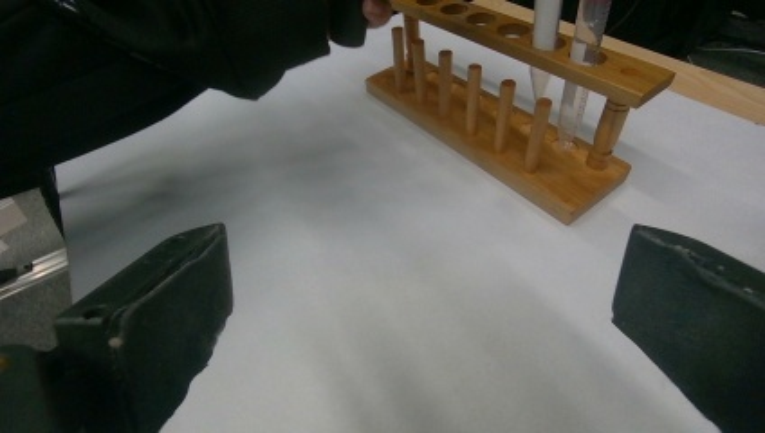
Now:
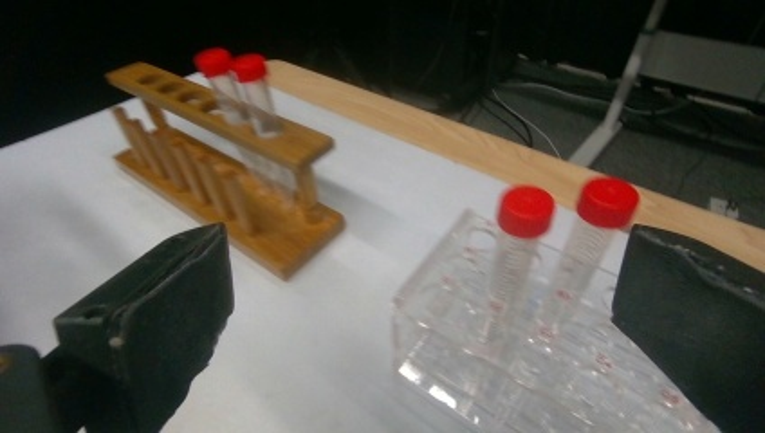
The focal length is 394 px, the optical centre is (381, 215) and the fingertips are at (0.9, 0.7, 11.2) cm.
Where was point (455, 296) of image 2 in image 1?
out of view
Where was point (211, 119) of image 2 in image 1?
[514, 43]
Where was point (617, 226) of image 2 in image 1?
out of view
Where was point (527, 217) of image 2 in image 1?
out of view
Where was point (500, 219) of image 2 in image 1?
out of view
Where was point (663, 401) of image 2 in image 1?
out of view
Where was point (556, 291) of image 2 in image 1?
out of view
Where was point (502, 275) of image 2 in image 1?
out of view
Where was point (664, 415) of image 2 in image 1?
out of view
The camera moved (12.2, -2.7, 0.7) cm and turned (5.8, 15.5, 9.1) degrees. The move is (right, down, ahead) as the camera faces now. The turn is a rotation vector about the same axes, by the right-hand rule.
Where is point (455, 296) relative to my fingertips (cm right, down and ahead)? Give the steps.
In image 1: out of view, so can't triangulate
Depth by eye ≈ 18.7 cm
Right of the camera = (x − centre x) × depth / focal length = (455 − 381) × 18.7 / 394 = 3.5 cm
Down from the camera = (y − centre y) × depth / focal length = (296 − 215) × 18.7 / 394 = 3.8 cm
Offset = (right, down, depth) − fingertips = (3.5, 3.8, 18.7) − (0.9, 0.7, 11.2) = (2.6, 3.1, 7.5) cm
Would closing now pinch that exact spot? no
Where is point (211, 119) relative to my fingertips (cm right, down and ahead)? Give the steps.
In image 1: (514, 43)
Lens distortion: small
With the camera's turn undone = (514, 43) rotated by (-5.8, -15.5, -9.1) degrees = (377, 86)
Shift in x = 377 − 211 = 166 px
Pixels from centre = 377 − 381 = -4 px
Depth = (focal length × move right − pixels from centre × move ahead) / shift = (394 × 12.2 − (-4) × 0.7) / 166 = (4806.8 − (-2.8)) / 166 = 4809.6 / 166 = 29.0 cm
Right of the camera = (x − centre x) × depth / focal length = (211 − 381) × 29.0 / 394 = -12.5 cm
Down from the camera = (y − centre y) × depth / focal length = (119 − 215) × 29.0 / 394 = -7.1 cm
Offset = (right, down, depth) − fingertips = (-12.5, -7.1, 29.0) − (0.9, 0.7, 11.2) = (-13.4, -7.8, 17.8) cm
Would closing now pinch that exact spot? no
